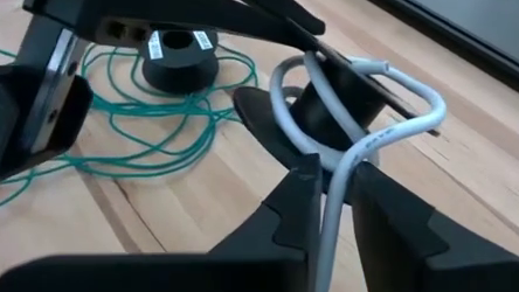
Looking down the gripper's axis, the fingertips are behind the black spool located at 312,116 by 0.025 meters.
